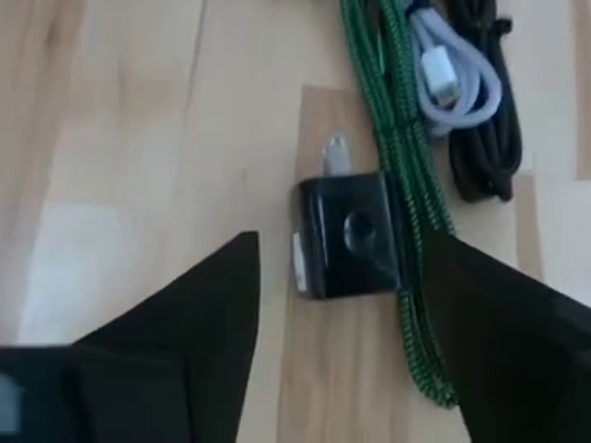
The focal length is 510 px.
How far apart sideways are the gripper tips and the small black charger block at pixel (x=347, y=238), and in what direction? 0.005 m right
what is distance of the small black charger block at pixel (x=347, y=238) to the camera 0.158 m
